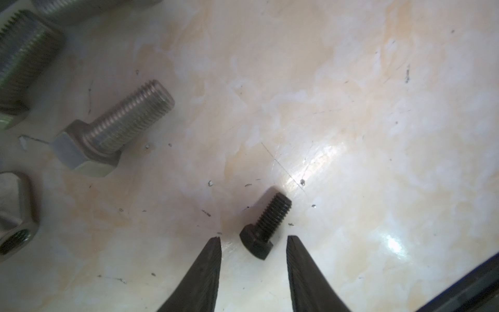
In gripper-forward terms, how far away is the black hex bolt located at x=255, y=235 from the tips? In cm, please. 0.8 cm.
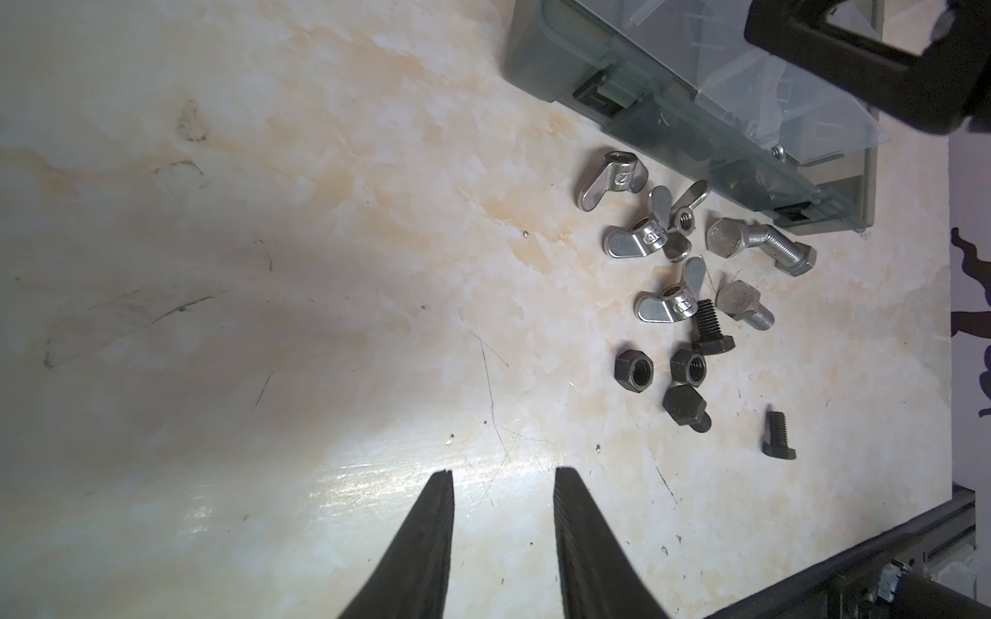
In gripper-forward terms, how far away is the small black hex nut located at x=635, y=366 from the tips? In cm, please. 10.5 cm.
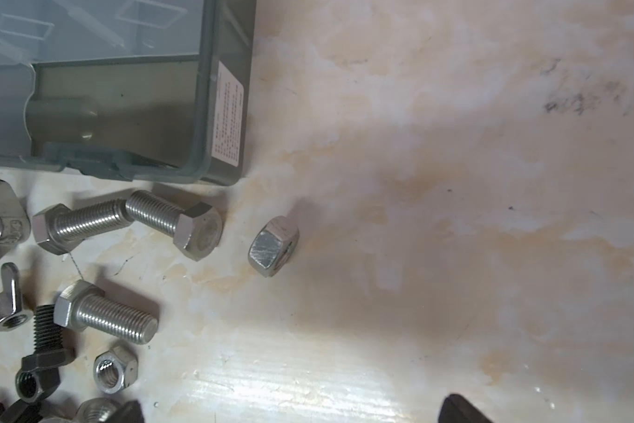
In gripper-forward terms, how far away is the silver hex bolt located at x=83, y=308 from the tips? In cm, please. 7.5 cm.
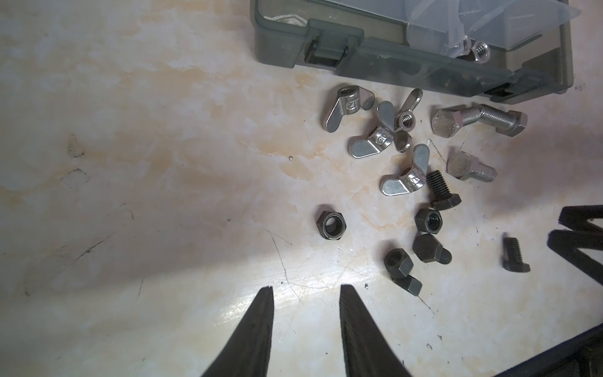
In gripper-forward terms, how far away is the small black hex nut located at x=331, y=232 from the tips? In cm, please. 7.5 cm.
